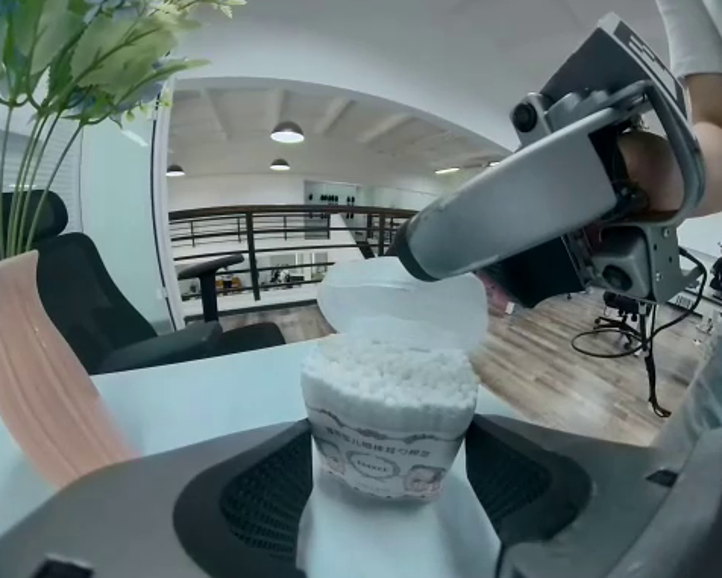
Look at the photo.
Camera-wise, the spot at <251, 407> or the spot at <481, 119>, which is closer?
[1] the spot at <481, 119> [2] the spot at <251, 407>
2
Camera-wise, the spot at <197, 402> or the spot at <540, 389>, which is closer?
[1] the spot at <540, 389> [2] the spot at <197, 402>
2
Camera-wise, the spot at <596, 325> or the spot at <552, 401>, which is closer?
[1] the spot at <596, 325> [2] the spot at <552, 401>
2
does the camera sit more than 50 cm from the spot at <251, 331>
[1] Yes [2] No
1
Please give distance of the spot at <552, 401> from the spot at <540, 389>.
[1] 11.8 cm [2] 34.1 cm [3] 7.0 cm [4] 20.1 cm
1
